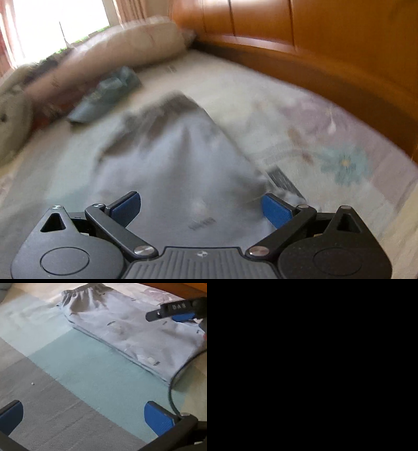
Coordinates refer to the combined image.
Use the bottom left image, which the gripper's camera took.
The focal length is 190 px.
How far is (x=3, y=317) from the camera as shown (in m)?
0.382

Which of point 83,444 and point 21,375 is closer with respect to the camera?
point 83,444

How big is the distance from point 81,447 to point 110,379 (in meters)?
0.112

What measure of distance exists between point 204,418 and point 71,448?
18.9cm

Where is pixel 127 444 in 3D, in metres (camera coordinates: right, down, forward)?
(0.029, 0.087, 0.202)

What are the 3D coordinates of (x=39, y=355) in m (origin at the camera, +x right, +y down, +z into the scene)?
(-0.104, -0.017, 0.296)

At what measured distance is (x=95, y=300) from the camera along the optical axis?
42.1 cm

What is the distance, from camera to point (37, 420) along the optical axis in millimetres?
210

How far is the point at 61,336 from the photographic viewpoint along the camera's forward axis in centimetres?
34.2

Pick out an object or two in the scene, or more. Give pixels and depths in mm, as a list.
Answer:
- folded grey shorts [126, 328]: 352 mm

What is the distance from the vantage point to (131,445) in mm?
201

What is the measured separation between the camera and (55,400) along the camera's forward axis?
0.766 feet

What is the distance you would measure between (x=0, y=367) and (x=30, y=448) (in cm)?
14.7

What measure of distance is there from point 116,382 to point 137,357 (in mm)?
59

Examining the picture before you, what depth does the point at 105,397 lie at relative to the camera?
247 mm

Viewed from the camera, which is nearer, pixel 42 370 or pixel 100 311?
pixel 42 370

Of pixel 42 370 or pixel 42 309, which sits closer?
pixel 42 370

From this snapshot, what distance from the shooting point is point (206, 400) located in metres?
0.267
